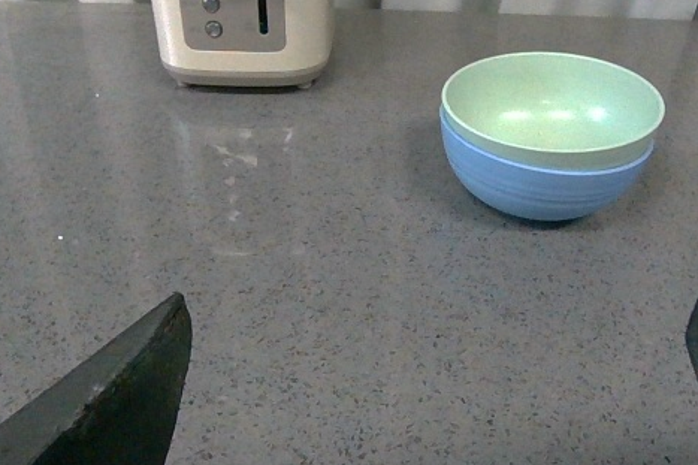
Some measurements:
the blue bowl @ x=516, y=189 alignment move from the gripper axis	right: 0.074 metres, down: 0.106 metres
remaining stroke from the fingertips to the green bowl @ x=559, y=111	0.334 metres
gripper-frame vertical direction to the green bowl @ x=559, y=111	down
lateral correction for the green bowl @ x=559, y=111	right
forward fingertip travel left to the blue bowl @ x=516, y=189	0.229 metres
